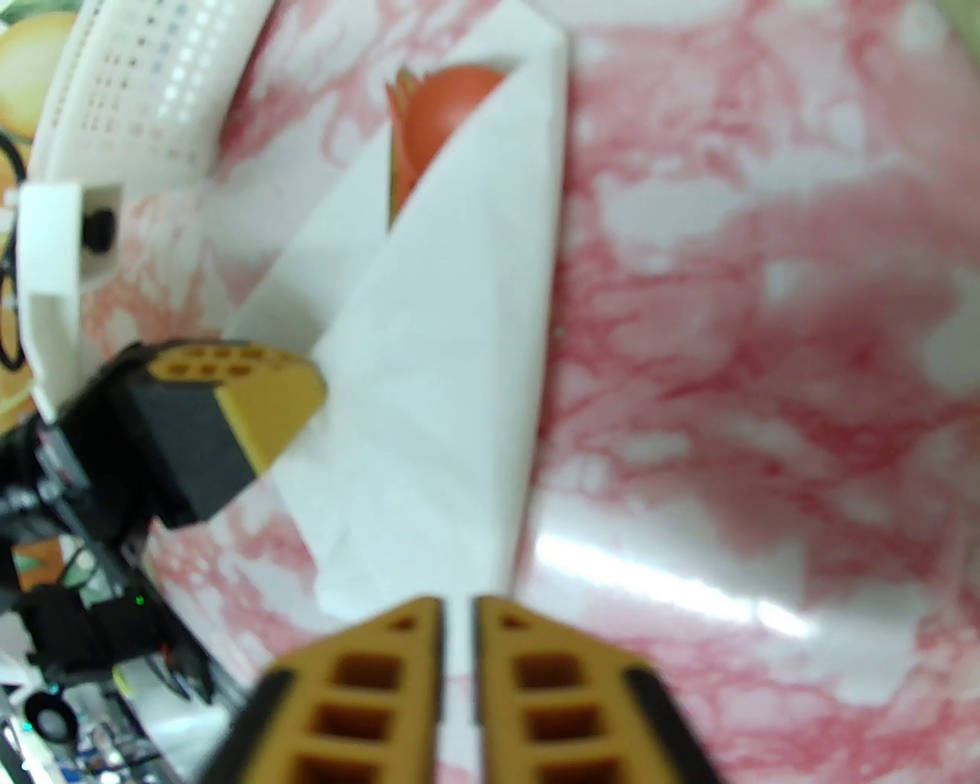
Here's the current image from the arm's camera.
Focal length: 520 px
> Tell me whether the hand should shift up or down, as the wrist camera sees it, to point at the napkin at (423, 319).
up
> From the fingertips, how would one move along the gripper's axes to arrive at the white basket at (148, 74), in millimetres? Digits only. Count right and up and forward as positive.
(-150, +130, +159)
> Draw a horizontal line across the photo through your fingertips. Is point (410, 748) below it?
yes
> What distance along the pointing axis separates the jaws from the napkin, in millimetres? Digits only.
83
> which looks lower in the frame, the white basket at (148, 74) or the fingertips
the fingertips
